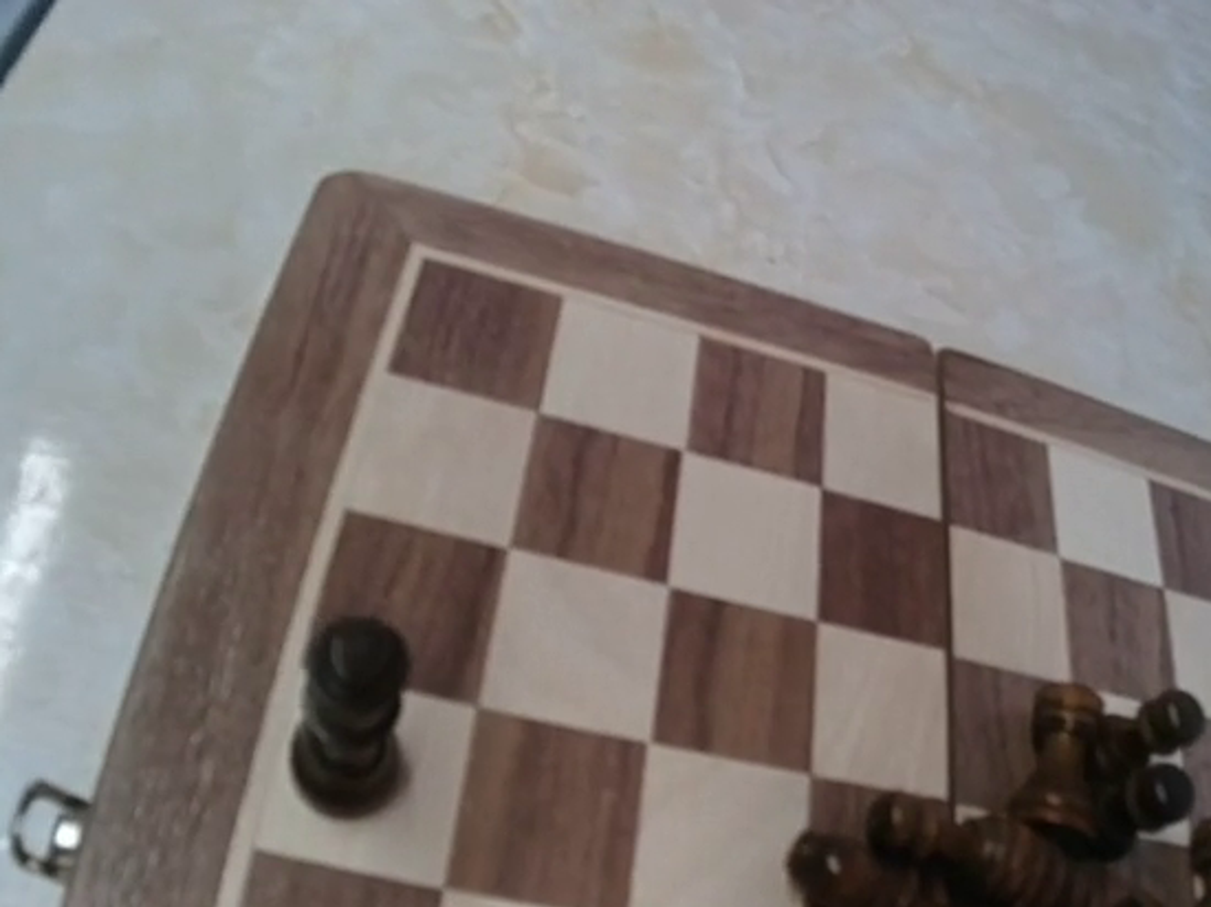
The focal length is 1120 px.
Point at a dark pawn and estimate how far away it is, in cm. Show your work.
Pixel: (344, 758)
Endpoints: (301, 711), (396, 720)
Span in the image = √((396 - 301)² + (720 - 711)²) = 95 px
Actual span ≈ 1.3 cm
Distance from the camera = focal length · actual span / span in the image = 1120 · 1.3 / 95 = 15.3 cm
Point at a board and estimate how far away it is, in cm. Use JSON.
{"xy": [732, 566], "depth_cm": 21.2}
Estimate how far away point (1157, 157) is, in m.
0.395
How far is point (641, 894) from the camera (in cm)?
17.6
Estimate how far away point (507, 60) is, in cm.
29.9
